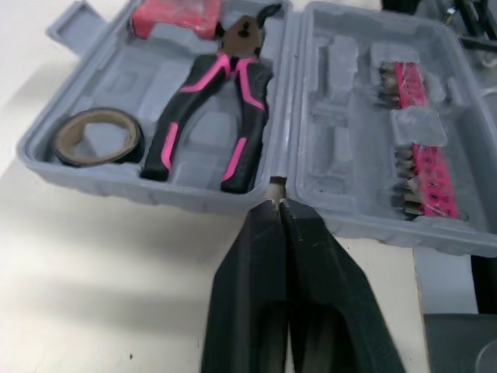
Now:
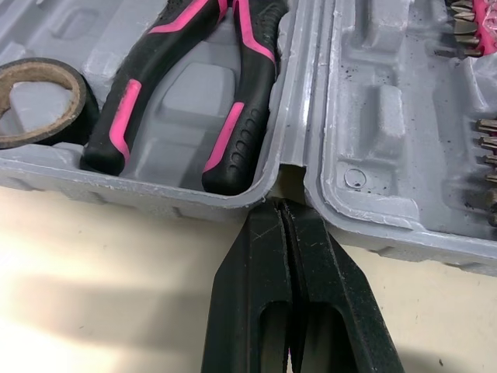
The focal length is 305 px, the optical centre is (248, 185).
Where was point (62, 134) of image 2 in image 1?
moved
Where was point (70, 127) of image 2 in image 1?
moved
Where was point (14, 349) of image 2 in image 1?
out of view
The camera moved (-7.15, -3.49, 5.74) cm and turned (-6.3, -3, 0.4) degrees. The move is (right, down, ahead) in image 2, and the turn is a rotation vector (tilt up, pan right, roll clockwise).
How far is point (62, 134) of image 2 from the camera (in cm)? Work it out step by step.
Match in image 1: it moved, so can't triangulate
Estimated depth ≈ 10.0 cm
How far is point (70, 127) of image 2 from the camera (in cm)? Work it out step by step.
Match in image 1: it moved, so can't triangulate
Estimated depth ≈ 10.1 cm
